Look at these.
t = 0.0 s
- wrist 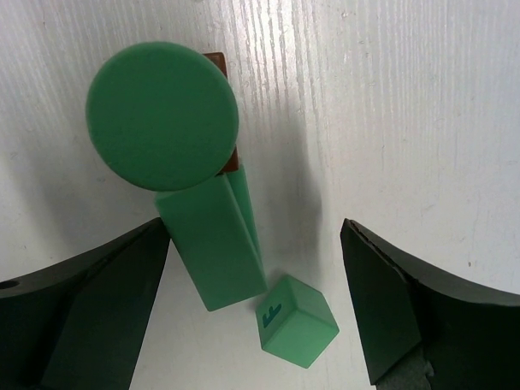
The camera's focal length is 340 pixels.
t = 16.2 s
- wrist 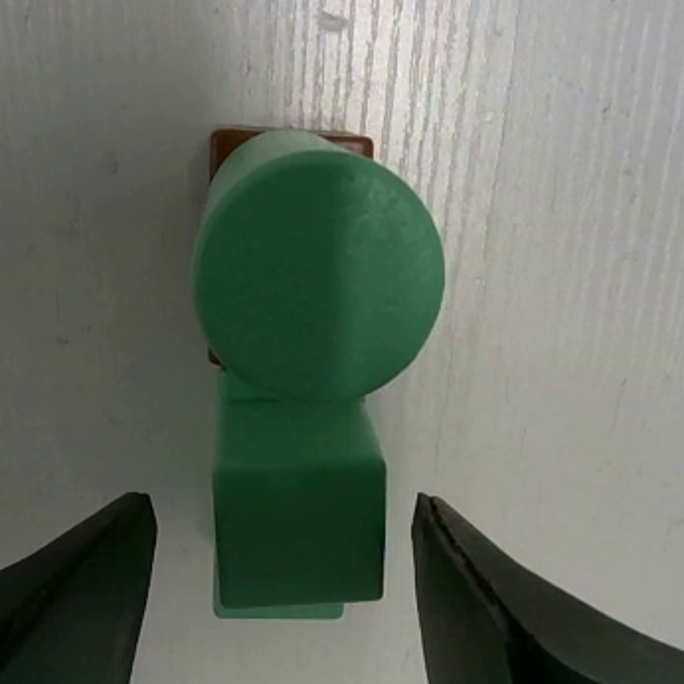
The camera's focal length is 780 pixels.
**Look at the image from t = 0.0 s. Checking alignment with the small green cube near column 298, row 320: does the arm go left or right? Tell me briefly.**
Right, that's it.

